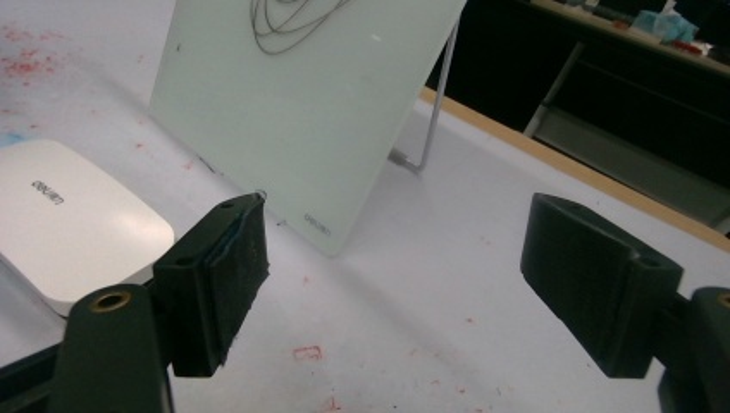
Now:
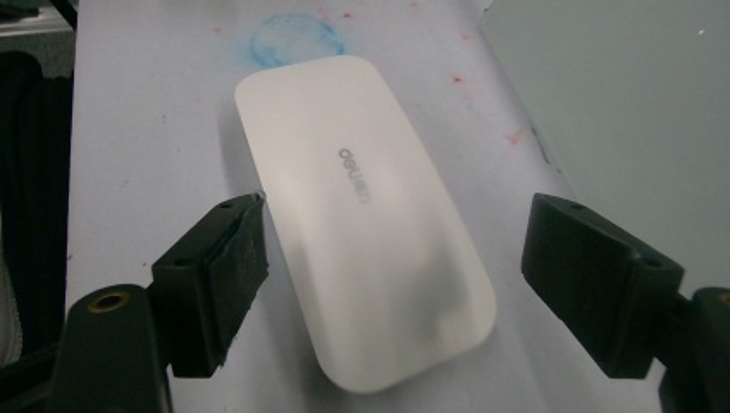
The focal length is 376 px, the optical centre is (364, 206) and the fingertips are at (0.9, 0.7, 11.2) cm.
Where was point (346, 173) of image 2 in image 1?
[40, 192]
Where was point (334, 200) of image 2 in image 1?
[33, 208]
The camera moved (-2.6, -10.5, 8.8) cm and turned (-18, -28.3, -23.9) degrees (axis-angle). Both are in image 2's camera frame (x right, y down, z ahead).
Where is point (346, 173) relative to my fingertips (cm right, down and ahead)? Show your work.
Match in image 1: (40, 192)
Lens distortion: small
Without the rotation = (40, 192) rotated by (18, 28.3, 23.9) degrees = (311, 6)
Shift in y = 6 - 173 = -167 px
Pixels from centre = 6 - 206 = -200 px
Depth = (focal length * move down - pixels from centre * move ahead) / shift = (376 * (-10.5) - (-200) * 8.8) / (-167) = (-3948 - (-1760)) / (-167) = -2188 / (-167) = 13.1 cm
Right of the camera = (x - centre x) * depth / focal length = (346 - 364) * 13.1 / 376 = -0.6 cm
Down from the camera = (y - centre y) * depth / focal length = (173 - 206) * 13.1 / 376 = -1.1 cm
Offset = (right, down, depth) - fingertips = (-0.6, -1.1, 13.1) - (0.9, 0.7, 11.2) = (-1.5, -1.8, 1.9) cm
Is that point where the fingertips would close? no
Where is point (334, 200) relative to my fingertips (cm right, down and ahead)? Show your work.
Match in image 1: (33, 208)
Lens distortion: small
Without the rotation = (33, 208) rotated by (18, 28.3, 23.9) degrees = (303, 19)
Shift in y = 19 - 200 = -181 px
Pixels from centre = 19 - 206 = -187 px
Depth = (focal length * move down - pixels from centre * move ahead) / shift = (376 * (-10.5) - (-187) * 8.8) / (-181) = (-3948 - (-1645.6)) / (-181) = -2302.4 / (-181) = 12.7 cm
Right of the camera = (x - centre x) * depth / focal length = (334 - 364) * 12.7 / 376 = -1.0 cm
Down from the camera = (y - centre y) * depth / focal length = (200 - 206) * 12.7 / 376 = -0.2 cm
Offset = (right, down, depth) - fingertips = (-1.0, -0.2, 12.7) - (0.9, 0.7, 11.2) = (-1.9, -0.9, 1.5) cm
Is that point where the fingertips would close? no
